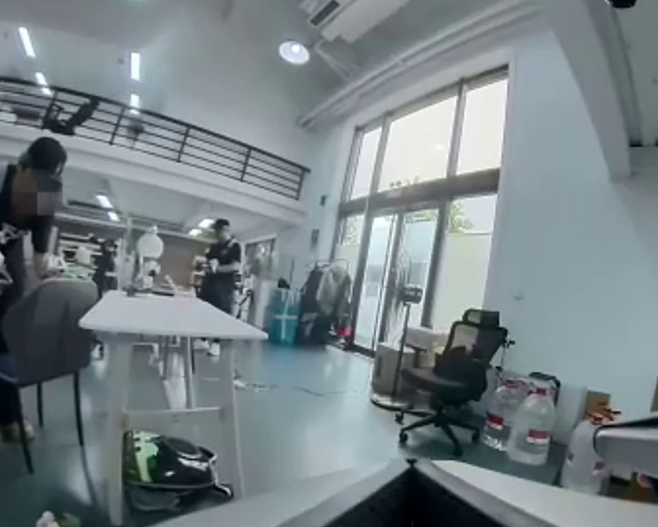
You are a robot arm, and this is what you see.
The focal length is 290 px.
Q1. Depth check: which is nearer the camera, point (x=580, y=412) or point (x=282, y=124)?
A1. point (x=580, y=412)

Q2. How far off is point (x=282, y=124) from point (x=545, y=85) (feet)? Digits only.
A2. 16.3

Q3. Estimate how far from the lens point (x=519, y=461) is. Give it in feet. Digits only.
A3. 4.4

Q4. Looking at this photo, what's the depth of point (x=275, y=322) (feet)? Digits only.
A4. 15.0

Q5. Q: distance between point (x=519, y=461) and point (x=580, y=412) (feet)? Digits only.
A5. 2.6

Q6. Compute the depth of point (x=461, y=65) in camera coordinates. Give it in feet. Digits only.
A6. 11.8

Q7. What's the depth of point (x=140, y=251) in this frame (feet)? Digits only.
A7. 5.2

Q8. the camera and point (x=545, y=85) more than 4.9 feet apart? (yes/no)
A8. Yes.

